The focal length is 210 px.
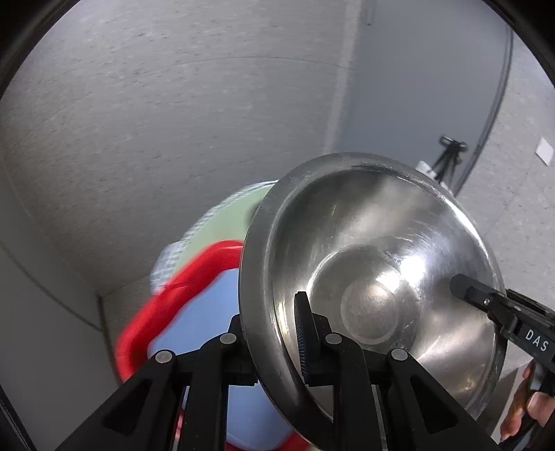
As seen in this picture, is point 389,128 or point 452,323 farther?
point 389,128

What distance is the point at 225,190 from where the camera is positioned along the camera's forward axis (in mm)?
1259

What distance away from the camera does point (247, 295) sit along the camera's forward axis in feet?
0.30

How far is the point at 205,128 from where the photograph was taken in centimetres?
89.4

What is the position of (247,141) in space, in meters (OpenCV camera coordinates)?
(-0.166, -0.544, 1.086)

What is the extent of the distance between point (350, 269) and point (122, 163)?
1.03 meters

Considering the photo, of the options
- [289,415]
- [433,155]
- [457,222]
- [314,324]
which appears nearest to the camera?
[289,415]

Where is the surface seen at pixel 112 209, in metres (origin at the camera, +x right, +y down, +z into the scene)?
(-0.848, -0.165, 0.874)

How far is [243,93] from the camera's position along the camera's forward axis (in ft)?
2.81

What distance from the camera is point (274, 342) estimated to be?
81 millimetres

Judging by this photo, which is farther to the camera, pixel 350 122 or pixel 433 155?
pixel 350 122

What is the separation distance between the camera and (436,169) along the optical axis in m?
0.93

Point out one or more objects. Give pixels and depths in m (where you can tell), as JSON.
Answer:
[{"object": "large steel bowl", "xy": [375, 264], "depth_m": 0.188}, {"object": "red-rimmed tub", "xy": [167, 298]}]

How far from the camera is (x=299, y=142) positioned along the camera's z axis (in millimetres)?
1305

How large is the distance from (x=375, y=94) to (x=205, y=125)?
3.408ft

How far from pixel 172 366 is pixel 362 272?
0.17 meters

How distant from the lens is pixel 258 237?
110 mm

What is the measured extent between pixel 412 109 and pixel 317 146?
28.34 inches
